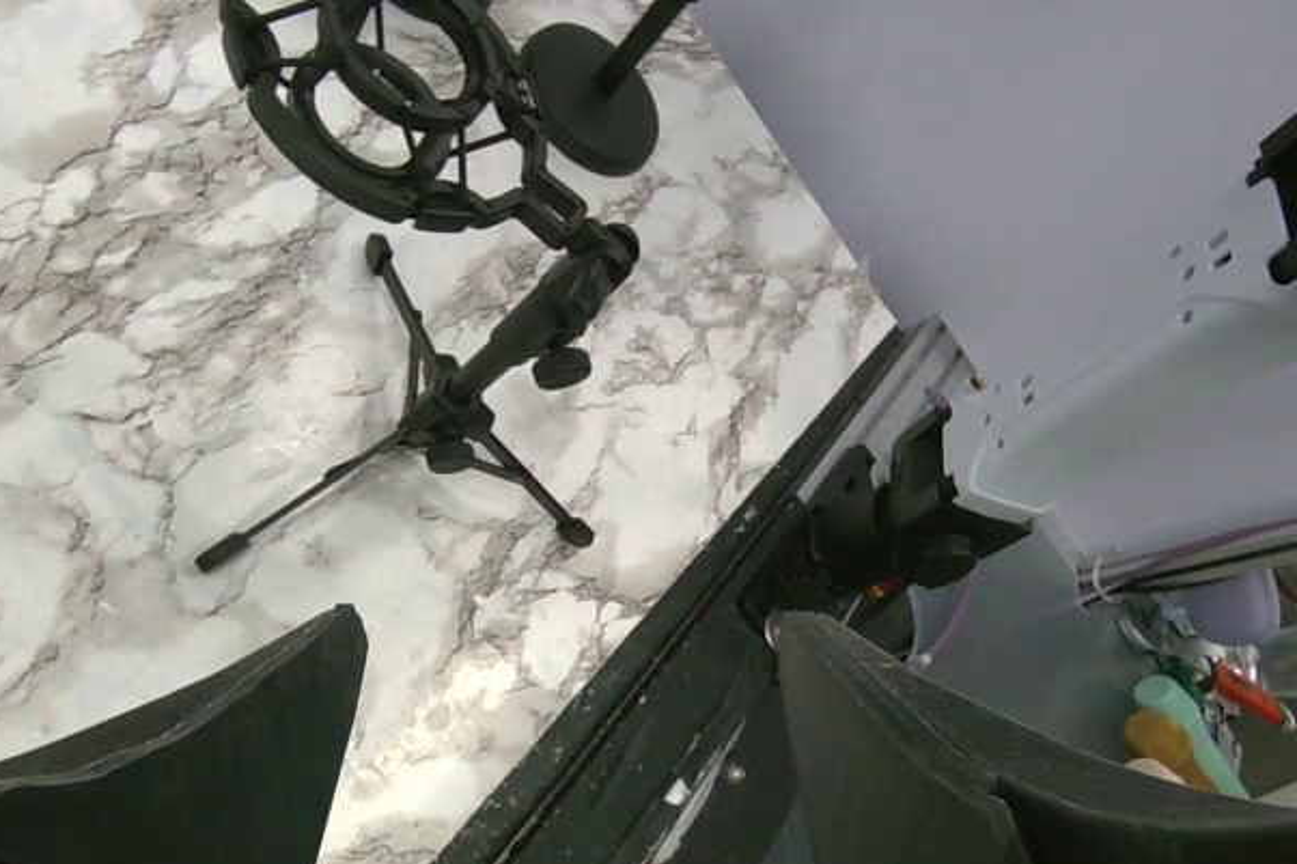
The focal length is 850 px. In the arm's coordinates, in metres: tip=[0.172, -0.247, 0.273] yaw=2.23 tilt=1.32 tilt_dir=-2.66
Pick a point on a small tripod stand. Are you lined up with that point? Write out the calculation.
Small tripod stand: pixel (447, 414)
Where the gripper would land if lowered vertically: (244, 767)
Offset right in the picture ~ 0.047 m
Offset up in the picture ~ 0.147 m
Picture right, in the arm's axes = (cos(yaw), sin(yaw)) = (cos(2.23), sin(2.23)) = (-0.612, 0.790)
Picture up, in the arm's axes = (-sin(yaw), cos(yaw)) = (-0.790, -0.612)
Move = offset right * picture right + offset up * picture up = 0.047 * (-0.612, 0.790) + 0.147 * (-0.790, -0.612) = (-0.145, -0.053) m
Target = tip + move = (0.172, -0.247) + (-0.145, -0.053) = (0.027, -0.300) m
Length of the move = sqrt((-0.145)**2 + (-0.053)**2) = 0.154 m
Lined up (within 0.02 m)? 0.154 >= 0.02, so no
